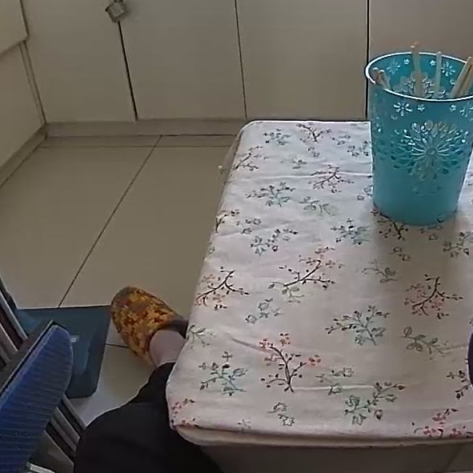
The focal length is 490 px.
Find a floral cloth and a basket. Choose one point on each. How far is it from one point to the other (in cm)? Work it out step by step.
Floral cloth: at (334, 317), depth ~ 42.5 cm
Basket: at (423, 140), depth ~ 45.6 cm
Gap in the image plane ~ 18.4 cm
Depth gap = 45.6 - 42.5 = 3.1 cm
Total distance = sqrt(gap in the image plane**2 + depth gap**2) = sqrt(18.4**2 + 3.1**2) = 18.7 cm
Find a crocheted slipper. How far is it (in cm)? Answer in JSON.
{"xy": [139, 314], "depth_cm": 83.1}
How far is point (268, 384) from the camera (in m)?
0.367
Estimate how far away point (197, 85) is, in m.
1.486
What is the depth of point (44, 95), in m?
1.564
